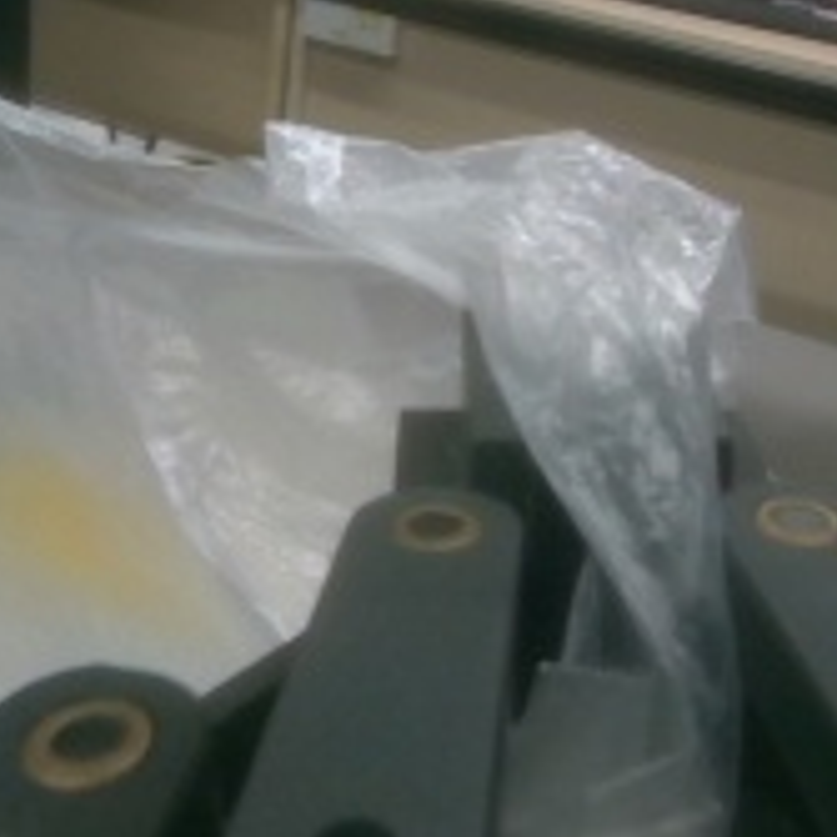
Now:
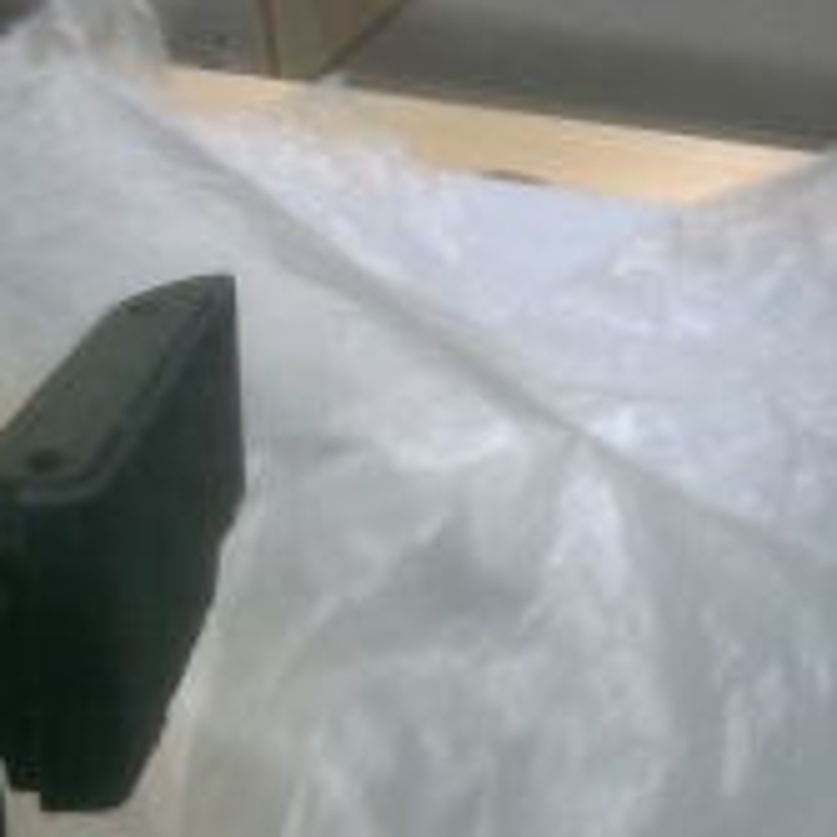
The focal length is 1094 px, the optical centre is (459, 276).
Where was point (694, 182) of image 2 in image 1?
hidden
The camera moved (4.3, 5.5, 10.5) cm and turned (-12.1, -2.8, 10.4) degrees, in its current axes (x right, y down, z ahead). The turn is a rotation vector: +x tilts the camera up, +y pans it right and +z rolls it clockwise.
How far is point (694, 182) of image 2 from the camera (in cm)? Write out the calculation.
Same point in image 1: hidden, so can't triangulate
Estimated depth ≈ 49.4 cm
